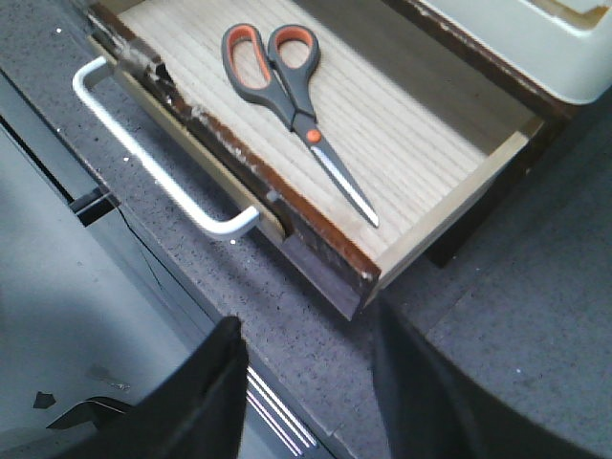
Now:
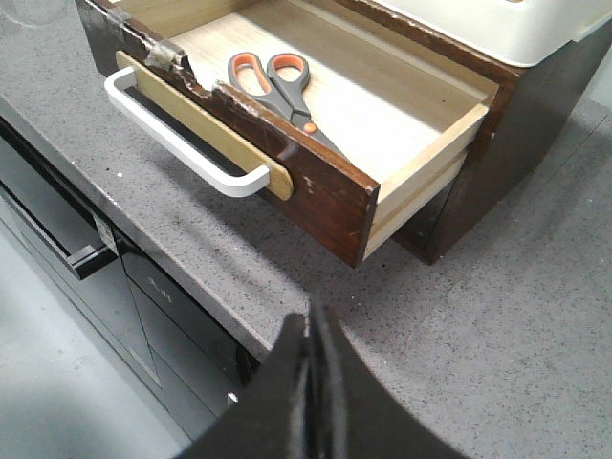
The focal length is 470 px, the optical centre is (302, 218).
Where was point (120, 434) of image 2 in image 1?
[139, 342]
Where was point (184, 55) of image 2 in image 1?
[160, 64]
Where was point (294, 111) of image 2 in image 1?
[296, 111]
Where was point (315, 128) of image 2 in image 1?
[319, 136]
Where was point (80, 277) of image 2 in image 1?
[84, 224]
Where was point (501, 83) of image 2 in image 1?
[547, 120]
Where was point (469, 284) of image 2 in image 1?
[480, 292]
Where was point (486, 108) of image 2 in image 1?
[524, 139]
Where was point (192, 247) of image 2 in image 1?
[187, 239]
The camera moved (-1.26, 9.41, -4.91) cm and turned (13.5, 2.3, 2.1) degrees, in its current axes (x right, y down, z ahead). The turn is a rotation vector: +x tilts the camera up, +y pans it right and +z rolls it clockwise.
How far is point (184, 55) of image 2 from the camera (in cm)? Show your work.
In image 1: (160, 64)
Lens distortion: small
Without the rotation = (160, 64) rotated by (-13.5, -2.3, -2.1) degrees = (143, 184)
Disparity in y = 184 - 55 = 129 px
Pixels from centre = 184 - 218 = -34 px
Depth = (focal length * move down - pixels from centre * move ahead) / disparity = (470 * 9.41 - (-34) * (-4.91)) / 129 = (4422.7 - 166.94) / 129 = 4255.76 / 129 = 33.0 cm
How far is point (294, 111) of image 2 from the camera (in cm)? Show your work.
In image 1: (296, 111)
Lens distortion: small
Without the rotation = (296, 111) rotated by (-13.5, -2.3, -2.1) degrees = (276, 224)
Disparity in y = 224 - 111 = 113 px
Pixels from centre = 224 - 218 = 6 px
Depth = (focal length * move down - pixels from centre * move ahead) / disparity = (470 * 9.41 - 6 * (-4.91)) / 113 = (4422.7 - (-29.46)) / 113 = 4452.16 / 113 = 39.4 cm
